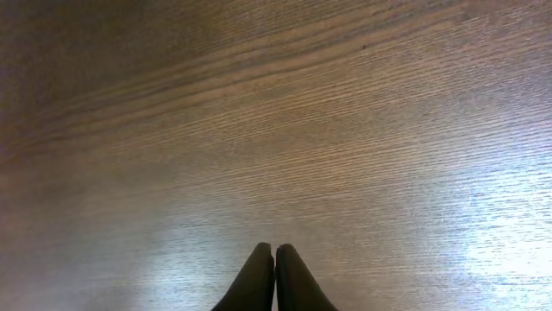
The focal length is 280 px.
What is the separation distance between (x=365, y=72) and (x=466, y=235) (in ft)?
0.469

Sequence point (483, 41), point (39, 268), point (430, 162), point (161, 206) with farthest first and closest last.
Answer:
point (39, 268) → point (161, 206) → point (430, 162) → point (483, 41)

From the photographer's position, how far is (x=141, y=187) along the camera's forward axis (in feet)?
0.907

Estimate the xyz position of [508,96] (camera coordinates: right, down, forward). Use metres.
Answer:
(0.152, -0.038, 0.180)

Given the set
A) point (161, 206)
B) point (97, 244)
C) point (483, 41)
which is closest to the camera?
point (483, 41)

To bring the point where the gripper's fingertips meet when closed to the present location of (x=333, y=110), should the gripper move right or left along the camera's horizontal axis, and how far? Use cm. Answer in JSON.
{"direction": "right", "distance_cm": 4.5}

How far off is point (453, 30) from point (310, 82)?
0.097 metres

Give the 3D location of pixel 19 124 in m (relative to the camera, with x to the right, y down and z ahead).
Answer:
(-0.274, -0.032, 0.299)

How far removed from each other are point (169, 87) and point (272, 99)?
92 millimetres

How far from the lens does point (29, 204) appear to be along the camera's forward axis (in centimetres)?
32.6

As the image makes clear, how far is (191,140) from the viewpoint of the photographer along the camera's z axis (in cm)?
24.9

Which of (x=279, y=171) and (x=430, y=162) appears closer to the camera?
(x=430, y=162)

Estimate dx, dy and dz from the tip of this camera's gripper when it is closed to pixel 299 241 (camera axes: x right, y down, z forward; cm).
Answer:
(2.3, 4.1, 15.1)

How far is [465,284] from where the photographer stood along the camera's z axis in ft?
0.714

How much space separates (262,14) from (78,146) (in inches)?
9.00

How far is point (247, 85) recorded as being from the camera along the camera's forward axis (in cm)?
22.3

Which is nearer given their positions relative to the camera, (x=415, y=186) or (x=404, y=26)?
(x=404, y=26)

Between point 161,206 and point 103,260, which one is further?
point 103,260

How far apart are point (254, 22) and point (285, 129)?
83mm

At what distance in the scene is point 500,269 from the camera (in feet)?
0.682

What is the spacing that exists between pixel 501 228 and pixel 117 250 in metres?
0.358

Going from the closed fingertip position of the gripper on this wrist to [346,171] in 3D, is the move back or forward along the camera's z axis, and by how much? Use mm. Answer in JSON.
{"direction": "forward", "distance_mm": 125}

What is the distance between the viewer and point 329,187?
22.7cm

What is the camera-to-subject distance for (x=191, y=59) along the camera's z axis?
230 millimetres

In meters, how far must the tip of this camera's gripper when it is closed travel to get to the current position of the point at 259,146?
0.145

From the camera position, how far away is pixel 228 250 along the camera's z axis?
0.880ft

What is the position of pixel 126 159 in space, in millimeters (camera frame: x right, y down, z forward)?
(-144, 5, 273)
